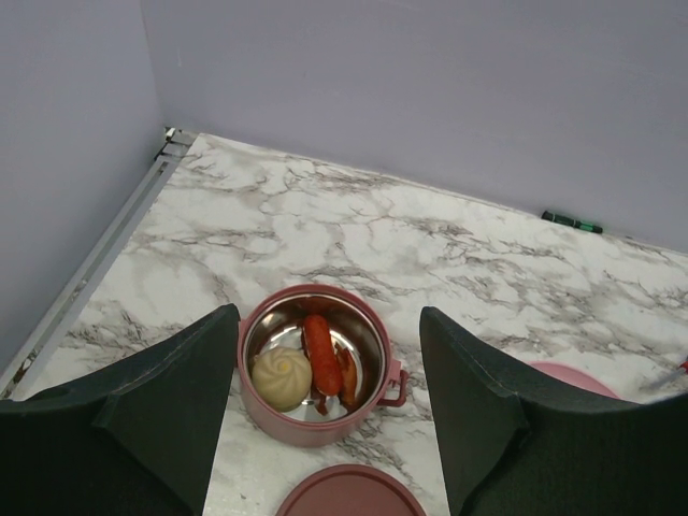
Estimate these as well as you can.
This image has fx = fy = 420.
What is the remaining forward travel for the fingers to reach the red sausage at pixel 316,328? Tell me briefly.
Something like 151 millimeters.
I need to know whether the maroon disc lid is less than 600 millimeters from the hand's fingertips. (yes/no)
yes
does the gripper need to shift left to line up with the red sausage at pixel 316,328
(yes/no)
yes
